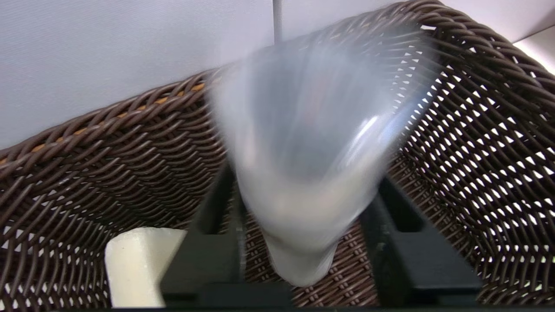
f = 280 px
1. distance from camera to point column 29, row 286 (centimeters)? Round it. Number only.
14
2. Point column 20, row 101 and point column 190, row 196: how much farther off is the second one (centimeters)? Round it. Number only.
8
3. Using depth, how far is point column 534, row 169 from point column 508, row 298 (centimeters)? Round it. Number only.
7
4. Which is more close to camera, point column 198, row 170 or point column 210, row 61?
point column 210, row 61
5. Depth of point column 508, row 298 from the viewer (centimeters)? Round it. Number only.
16
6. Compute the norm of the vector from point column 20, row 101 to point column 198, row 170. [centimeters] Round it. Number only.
9
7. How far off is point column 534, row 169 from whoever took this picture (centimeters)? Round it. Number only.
15
